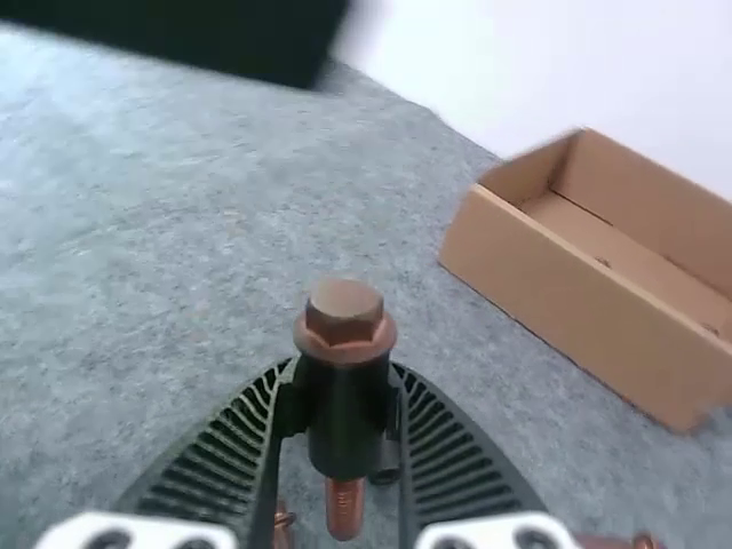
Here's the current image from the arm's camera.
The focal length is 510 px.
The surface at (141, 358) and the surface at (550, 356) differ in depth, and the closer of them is the surface at (141, 358).
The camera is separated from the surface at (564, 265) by 30.4cm.
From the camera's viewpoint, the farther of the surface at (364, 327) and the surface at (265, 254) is the surface at (265, 254).
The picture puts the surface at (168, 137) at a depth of 39.7cm.
